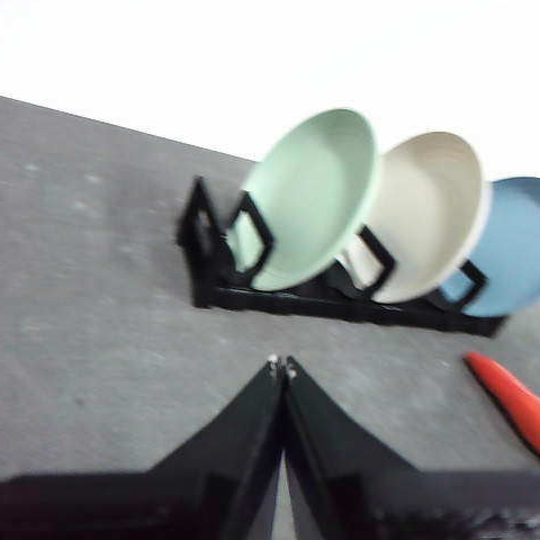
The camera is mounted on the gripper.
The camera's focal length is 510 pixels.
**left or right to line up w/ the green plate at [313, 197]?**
right

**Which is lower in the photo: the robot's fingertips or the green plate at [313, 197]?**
the robot's fingertips

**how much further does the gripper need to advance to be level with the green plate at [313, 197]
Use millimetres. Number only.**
417

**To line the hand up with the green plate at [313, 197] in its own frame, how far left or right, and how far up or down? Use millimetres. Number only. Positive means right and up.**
[33, -44]

